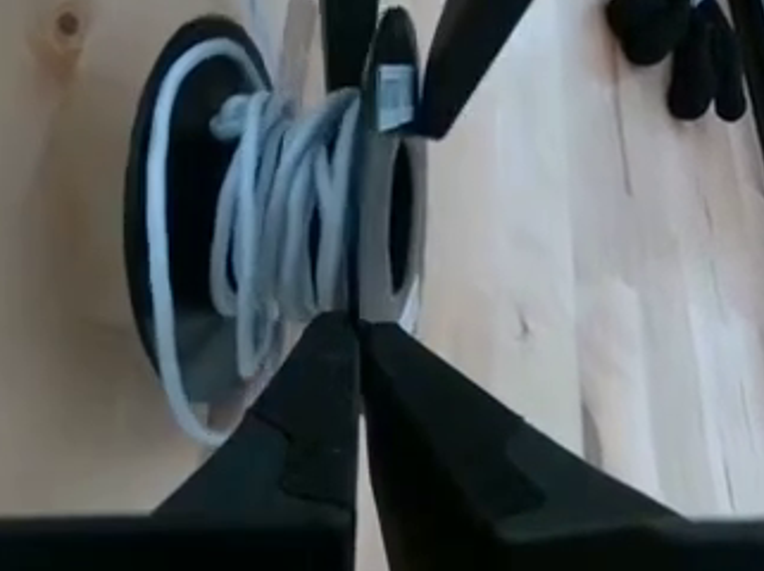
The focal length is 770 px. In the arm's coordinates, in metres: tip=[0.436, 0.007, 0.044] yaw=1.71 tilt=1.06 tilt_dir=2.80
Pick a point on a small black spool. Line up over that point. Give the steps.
Small black spool: at (217, 82)
Going straight down, the gripper lands at: (182, 416)
Error right in the picture ≈ -0.021 m (measured in the arm's xy plane; from this camera angle, the point appears right of the landing spot)
Error up in the picture ≈ 0.043 m
Picture right, in the arm's axes = (cos(yaw), sin(yaw)) = (cos(1.71), sin(1.71)) = (-0.139, 0.990)
Picture up, in the arm's axes = (-sin(yaw), cos(yaw)) = (-0.990, -0.139)
Move = error right × picture right + error up × picture up = -0.021 × (-0.139, 0.990) + 0.043 × (-0.990, -0.139) = (-0.040, -0.027) m
New position = tip + move = (0.436, 0.007) + (-0.040, -0.027) = (0.396, -0.020) m
Distance to move = √((-0.040)² + (-0.027)²) = 0.048 m
Lined up already (within 0.02 m)? 0.048 ≥ 0.02, so no
